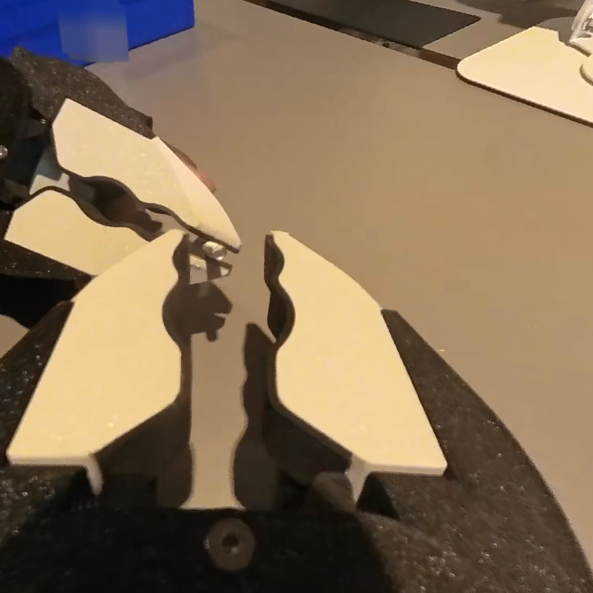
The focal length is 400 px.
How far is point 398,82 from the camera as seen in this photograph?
0.359 meters

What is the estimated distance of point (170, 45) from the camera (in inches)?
17.05

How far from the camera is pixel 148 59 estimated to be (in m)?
0.412

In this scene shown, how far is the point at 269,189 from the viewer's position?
0.896ft

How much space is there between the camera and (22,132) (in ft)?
0.467

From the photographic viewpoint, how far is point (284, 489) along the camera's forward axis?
16.5 centimetres

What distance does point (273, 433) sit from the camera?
0.076 metres

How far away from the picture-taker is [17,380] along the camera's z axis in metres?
0.066

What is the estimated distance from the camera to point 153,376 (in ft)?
0.237

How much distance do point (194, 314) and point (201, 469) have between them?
0.077 meters

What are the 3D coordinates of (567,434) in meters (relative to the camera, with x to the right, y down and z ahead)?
(0.099, 0.051, 0.183)

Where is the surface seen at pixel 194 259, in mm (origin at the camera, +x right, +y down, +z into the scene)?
(-42, -15, 155)

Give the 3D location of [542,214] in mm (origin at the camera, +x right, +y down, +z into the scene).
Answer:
(135, -49, 257)

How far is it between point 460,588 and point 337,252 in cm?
19.5
